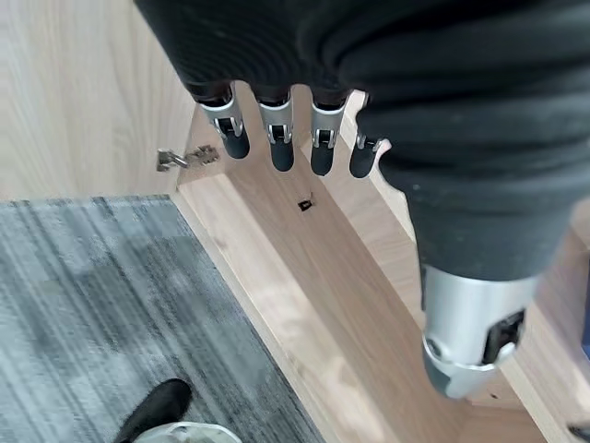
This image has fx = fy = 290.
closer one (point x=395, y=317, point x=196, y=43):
point x=196, y=43
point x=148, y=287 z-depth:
51.7 centimeters
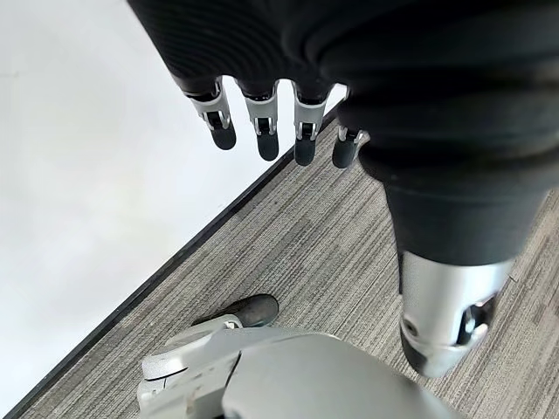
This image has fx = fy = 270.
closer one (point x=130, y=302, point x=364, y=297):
point x=130, y=302
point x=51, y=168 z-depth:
26.0 centimeters
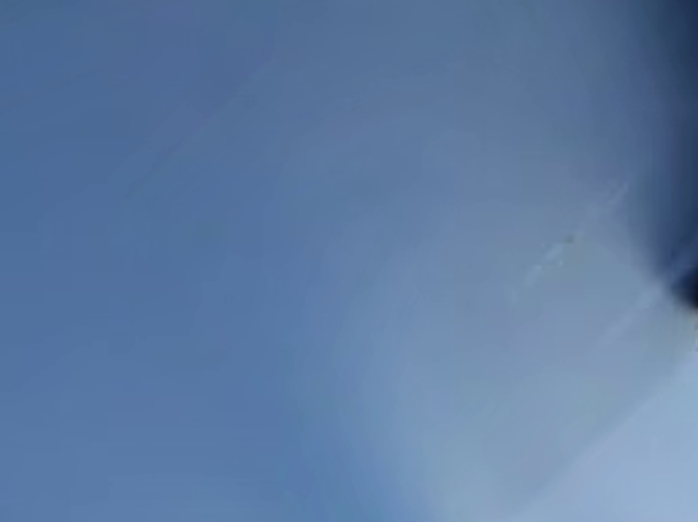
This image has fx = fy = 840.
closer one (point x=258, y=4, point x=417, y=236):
point x=258, y=4
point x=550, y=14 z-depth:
8.7 centimeters
